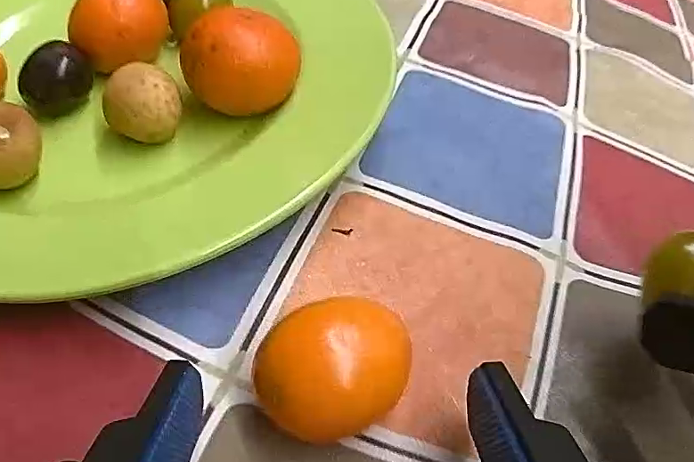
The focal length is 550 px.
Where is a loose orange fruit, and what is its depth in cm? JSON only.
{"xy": [333, 380], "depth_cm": 11.1}
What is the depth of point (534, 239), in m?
0.168
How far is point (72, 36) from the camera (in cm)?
18.1
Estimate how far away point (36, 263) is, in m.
0.129
